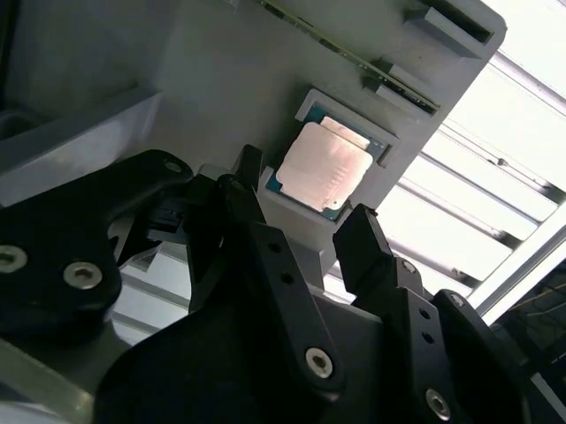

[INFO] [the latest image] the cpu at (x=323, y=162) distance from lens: 19 centimetres
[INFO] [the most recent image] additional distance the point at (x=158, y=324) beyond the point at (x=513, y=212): 5 centimetres
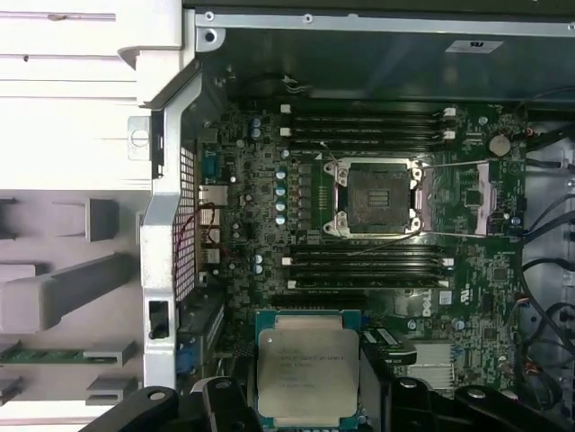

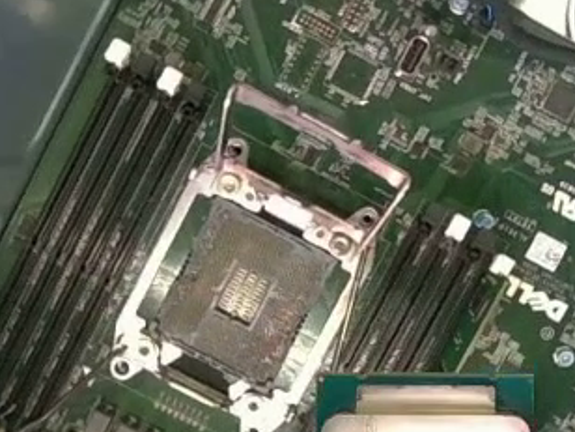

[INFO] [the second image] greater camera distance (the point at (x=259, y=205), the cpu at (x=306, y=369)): the point at (x=259, y=205)
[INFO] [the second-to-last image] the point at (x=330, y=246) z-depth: 33 centimetres
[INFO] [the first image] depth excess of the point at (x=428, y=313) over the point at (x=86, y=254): 3 centimetres
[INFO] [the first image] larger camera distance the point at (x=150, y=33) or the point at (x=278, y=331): the point at (x=150, y=33)
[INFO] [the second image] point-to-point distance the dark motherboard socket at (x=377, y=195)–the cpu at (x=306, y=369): 22 centimetres
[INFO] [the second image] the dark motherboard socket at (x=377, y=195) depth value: 33 centimetres
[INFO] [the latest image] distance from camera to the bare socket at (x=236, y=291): 29 centimetres
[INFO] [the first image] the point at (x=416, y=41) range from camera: 17 centimetres
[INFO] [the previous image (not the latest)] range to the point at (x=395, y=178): 33 centimetres
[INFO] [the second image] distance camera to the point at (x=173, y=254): 18 centimetres
